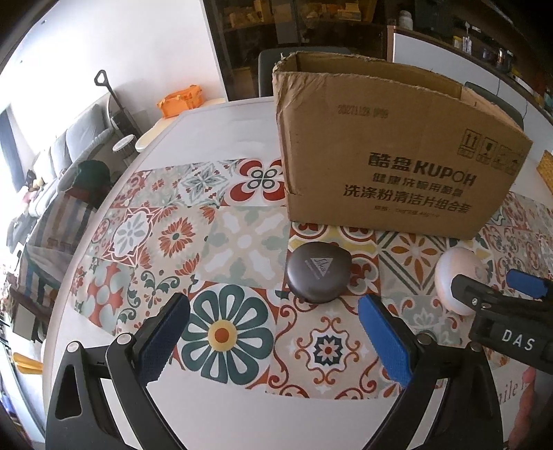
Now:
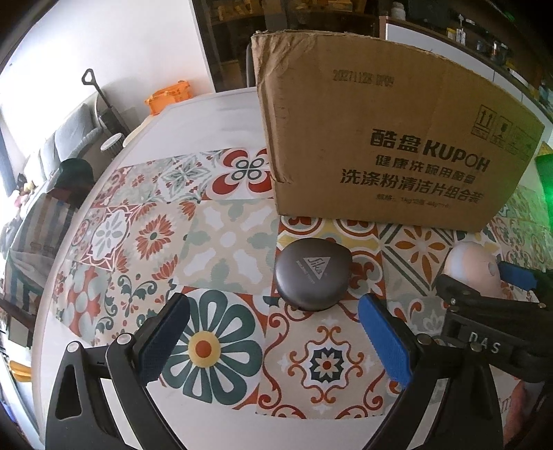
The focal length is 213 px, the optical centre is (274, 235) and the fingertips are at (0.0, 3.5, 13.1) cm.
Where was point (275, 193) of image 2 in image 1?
[287, 203]
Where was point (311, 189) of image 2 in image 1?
[319, 200]
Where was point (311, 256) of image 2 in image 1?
[317, 257]
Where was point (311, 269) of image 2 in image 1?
[316, 267]
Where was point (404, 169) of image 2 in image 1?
[397, 185]
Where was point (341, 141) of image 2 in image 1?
[344, 162]
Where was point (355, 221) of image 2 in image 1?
[356, 228]
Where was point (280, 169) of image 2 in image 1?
[292, 183]
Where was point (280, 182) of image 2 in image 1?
[292, 194]
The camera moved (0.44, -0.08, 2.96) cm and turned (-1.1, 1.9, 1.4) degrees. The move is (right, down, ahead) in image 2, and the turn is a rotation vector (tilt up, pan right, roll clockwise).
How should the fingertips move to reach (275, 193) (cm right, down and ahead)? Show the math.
Match in image 1: (287, 203)
Lens distortion: small
Without the rotation = (287, 203) rotated by (1.1, -1.9, -1.4) degrees = (279, 199)
Disparity in y = 199 − 193 = 6 px, too small to triangulate
Estimated depth ≈ 17.1 cm
Right of the camera = (x − centre x) × depth ÷ focal length = (275 − 274) × 17.1 ÷ 213 = 0.1 cm
Down from the camera = (y − centre y) × depth ÷ focal length = (193 − 235) × 17.1 ÷ 213 = -3.4 cm
Offset = (right, down, depth) − fingertips = (0.1, -3.4, 17.1) − (0.0, 3.5, 13.1) = (0.1, -6.9, 4.0) cm
Would closing now pinch that exact spot? no
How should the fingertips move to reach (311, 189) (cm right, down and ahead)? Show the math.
Match in image 1: (319, 200)
Lens distortion: small
Without the rotation = (319, 200) rotated by (1.1, -1.9, -1.4) degrees = (311, 195)
Disparity in y = 195 − 189 = 6 px, too small to triangulate
Estimated depth ≈ 15.8 cm
Right of the camera ≈ 2.9 cm
Down from the camera ≈ -3.5 cm
Offset = (right, down, depth) − fingertips = (2.9, -3.5, 15.8) − (0.0, 3.5, 13.1) = (2.9, -7.0, 2.7) cm
Would closing now pinch that exact spot? no
